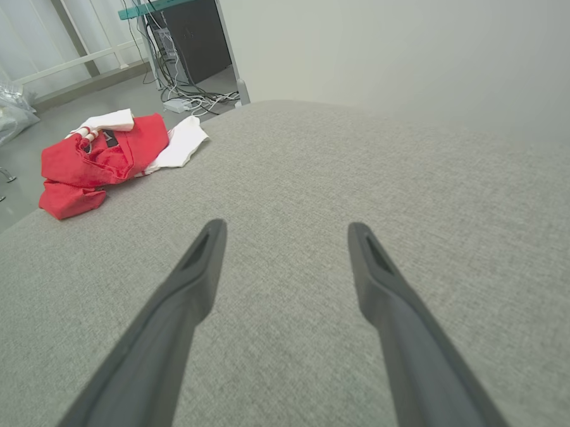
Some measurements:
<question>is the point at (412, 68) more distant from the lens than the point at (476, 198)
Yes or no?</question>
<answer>Yes</answer>
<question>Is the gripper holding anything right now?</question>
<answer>No, its two fingers are apart with nothing between them.</answer>
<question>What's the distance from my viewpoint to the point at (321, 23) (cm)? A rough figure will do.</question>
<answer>Roughly 70 centimetres</answer>
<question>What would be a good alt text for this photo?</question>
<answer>Two gripper fingers reach over a grey fabric surface with a crumpled red and white cloth bundle near its edge.</answer>
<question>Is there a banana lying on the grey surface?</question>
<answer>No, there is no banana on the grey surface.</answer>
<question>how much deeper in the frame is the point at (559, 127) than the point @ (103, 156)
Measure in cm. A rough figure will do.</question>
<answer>Roughly 13 centimetres</answer>
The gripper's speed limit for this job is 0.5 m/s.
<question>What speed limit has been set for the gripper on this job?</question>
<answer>The gripper's speed limit is set to 0.5 m/s.</answer>
